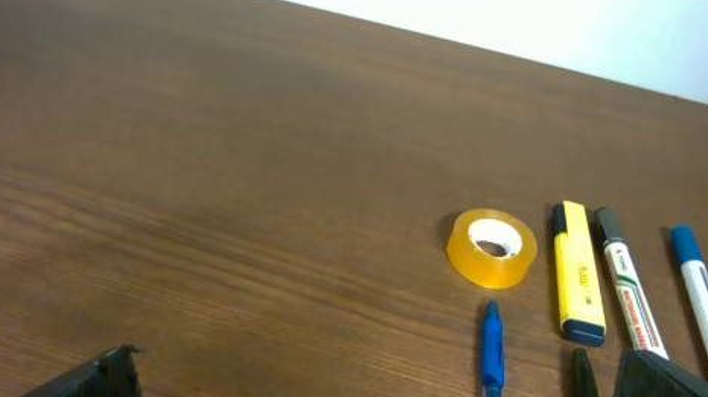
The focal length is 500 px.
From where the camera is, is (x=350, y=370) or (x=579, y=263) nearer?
(x=350, y=370)

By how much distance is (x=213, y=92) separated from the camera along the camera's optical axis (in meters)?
0.43

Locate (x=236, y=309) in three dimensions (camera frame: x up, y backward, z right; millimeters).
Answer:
(-61, -275, -64)

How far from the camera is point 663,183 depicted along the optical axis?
0.42 meters

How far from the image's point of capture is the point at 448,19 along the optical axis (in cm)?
57.6

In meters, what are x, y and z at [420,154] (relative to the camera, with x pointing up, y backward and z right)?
(0.036, -0.405, 0.056)

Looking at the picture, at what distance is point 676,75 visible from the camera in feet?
1.80

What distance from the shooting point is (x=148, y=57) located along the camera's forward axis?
46.5cm

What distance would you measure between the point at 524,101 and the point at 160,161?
1.156ft

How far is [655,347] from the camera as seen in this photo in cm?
26.8

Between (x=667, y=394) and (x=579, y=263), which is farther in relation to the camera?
(x=579, y=263)

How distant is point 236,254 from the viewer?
303 millimetres

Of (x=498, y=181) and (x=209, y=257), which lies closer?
(x=209, y=257)

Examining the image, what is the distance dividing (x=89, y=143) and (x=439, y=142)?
0.27m

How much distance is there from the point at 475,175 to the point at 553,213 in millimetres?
67

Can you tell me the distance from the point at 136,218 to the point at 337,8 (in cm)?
39.4

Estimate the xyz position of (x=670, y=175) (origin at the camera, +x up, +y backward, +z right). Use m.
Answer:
(0.021, -0.431, 0.289)

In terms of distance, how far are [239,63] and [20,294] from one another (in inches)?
11.22

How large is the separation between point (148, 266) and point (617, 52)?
0.54m

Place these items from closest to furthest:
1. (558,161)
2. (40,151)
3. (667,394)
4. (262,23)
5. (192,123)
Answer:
(667,394)
(40,151)
(192,123)
(558,161)
(262,23)

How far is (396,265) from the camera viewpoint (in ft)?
1.03

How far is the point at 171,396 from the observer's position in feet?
0.78

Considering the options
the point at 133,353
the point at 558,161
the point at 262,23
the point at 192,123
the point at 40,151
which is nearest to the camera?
the point at 133,353
